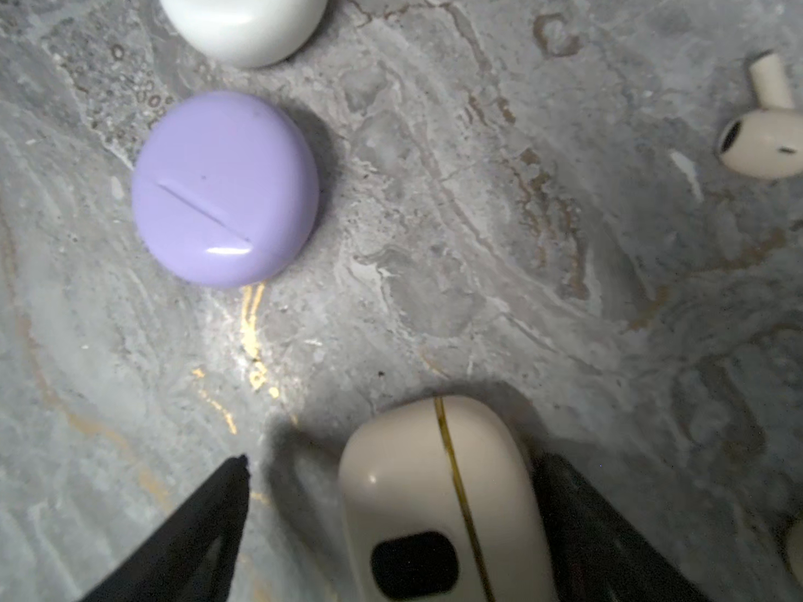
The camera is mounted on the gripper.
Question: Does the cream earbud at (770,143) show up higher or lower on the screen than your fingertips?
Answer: The cream earbud at (770,143) is higher in the photo.

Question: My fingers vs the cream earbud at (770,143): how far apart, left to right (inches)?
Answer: 4 in right to line up with the cream earbud at (770,143).

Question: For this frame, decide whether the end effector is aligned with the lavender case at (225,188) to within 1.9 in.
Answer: no

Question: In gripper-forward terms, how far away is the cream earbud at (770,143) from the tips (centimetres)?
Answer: 3 cm or so.

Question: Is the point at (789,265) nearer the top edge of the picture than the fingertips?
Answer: Yes.

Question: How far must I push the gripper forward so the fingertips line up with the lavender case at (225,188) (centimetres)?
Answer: The lavender case at (225,188): 3 cm.

